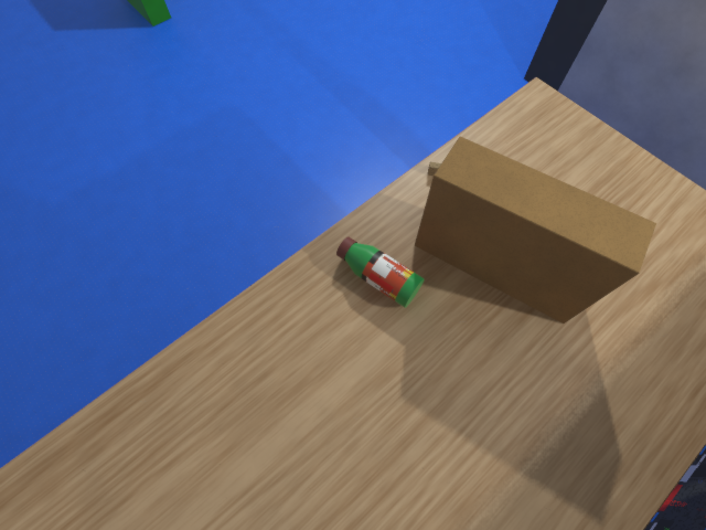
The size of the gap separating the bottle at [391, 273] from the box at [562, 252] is 5 cm.
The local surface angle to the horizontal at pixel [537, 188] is 0 deg.
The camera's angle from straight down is 26 deg.
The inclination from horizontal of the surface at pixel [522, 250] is 90 deg.
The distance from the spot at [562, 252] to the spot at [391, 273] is 19 cm.
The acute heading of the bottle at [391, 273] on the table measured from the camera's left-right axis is 37 deg.
